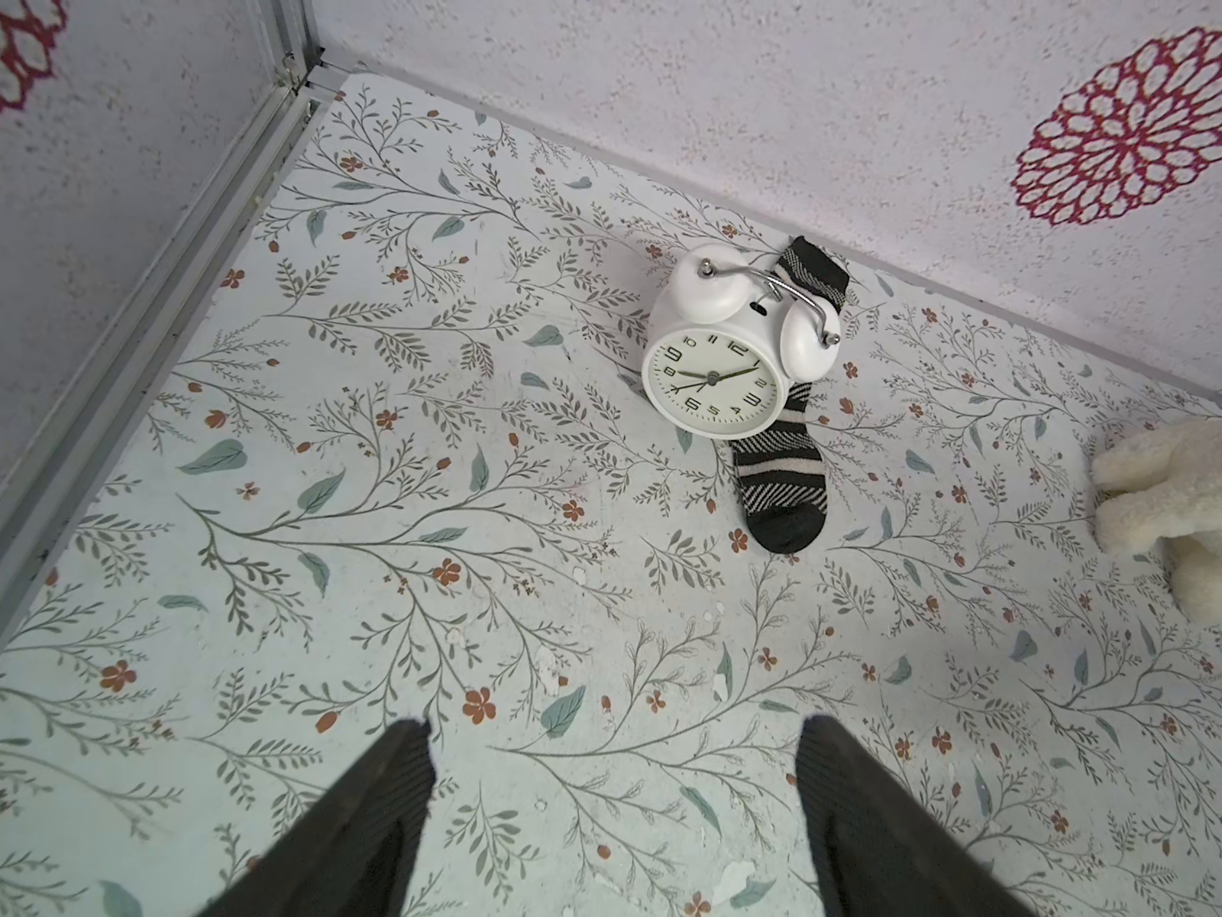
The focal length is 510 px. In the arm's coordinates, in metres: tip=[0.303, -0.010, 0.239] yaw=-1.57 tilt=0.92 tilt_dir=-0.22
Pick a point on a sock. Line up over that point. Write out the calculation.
Sock: pixel (777, 456)
Going straight down, the gripper lands at: (516, 716)
Error right in the picture: about 0.189 m
Error up in the picture: about 0.174 m
Picture right, in the arm's axes = (cos(yaw), sin(yaw)) = (cos(-1.57), sin(-1.57)) = (0.001, -1.000)
Picture up, in the arm's axes = (-sin(yaw), cos(yaw)) = (1.000, 0.001)
Move = error right * picture right + error up * picture up = 0.189 * (0.001, -1.000) + 0.174 * (1.000, 0.001) = (0.174, -0.189) m
New position = tip + move = (0.303, -0.010) + (0.174, -0.189) = (0.477, -0.199) m
Distance to move = sqrt(0.174^2 + (-0.189)^2) = 0.257 m
Lined up before the move (within 0.02 m)? 0.257 >= 0.02, so no
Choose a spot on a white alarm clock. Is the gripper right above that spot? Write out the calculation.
White alarm clock: pixel (736, 341)
Going straight down, the gripper lands at: (516, 716)
Error right in the picture: about 0.106 m
Error up in the picture: about 0.194 m
Picture right, in the arm's axes = (cos(yaw), sin(yaw)) = (cos(-1.57), sin(-1.57)) = (0.001, -1.000)
Picture up, in the arm's axes = (-sin(yaw), cos(yaw)) = (1.000, 0.001)
Move = error right * picture right + error up * picture up = 0.106 * (0.001, -1.000) + 0.194 * (1.000, 0.001) = (0.194, -0.106) m
New position = tip + move = (0.303, -0.010) + (0.194, -0.106) = (0.497, -0.116) m
Distance to move = sqrt(0.194^2 + (-0.106)^2) = 0.221 m
Lined up (within 0.02 m)? 0.221 >= 0.02, so no
